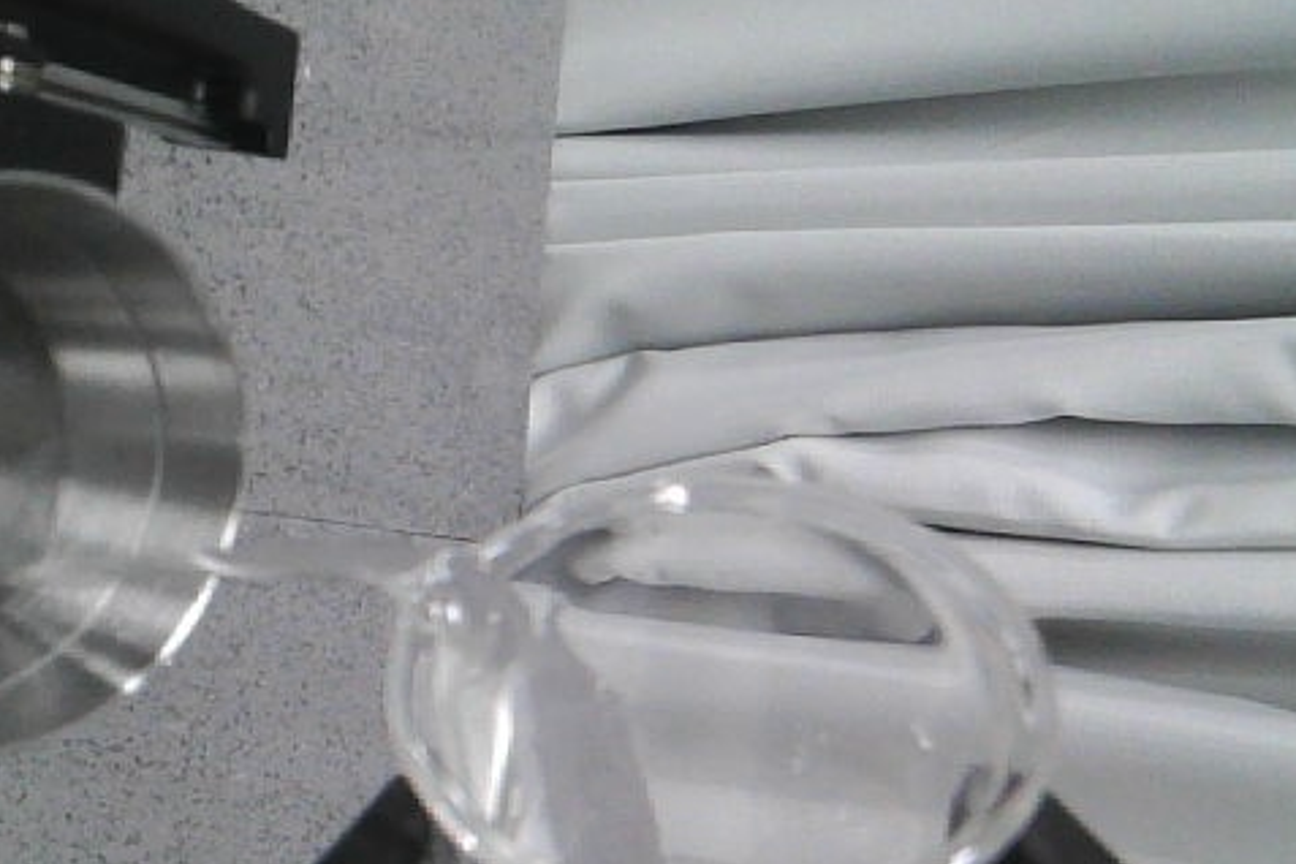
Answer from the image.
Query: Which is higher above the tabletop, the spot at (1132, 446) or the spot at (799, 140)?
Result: the spot at (1132, 446)
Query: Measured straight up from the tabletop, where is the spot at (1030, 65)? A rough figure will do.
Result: 22 cm
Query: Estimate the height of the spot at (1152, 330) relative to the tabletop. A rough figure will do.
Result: 28 cm
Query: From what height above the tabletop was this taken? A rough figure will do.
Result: 28 cm
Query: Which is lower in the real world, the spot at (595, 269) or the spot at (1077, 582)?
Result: the spot at (595, 269)
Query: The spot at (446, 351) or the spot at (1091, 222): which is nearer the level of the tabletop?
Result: the spot at (446, 351)
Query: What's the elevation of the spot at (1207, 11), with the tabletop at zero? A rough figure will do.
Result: 29 cm
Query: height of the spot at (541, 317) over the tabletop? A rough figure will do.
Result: 0 cm
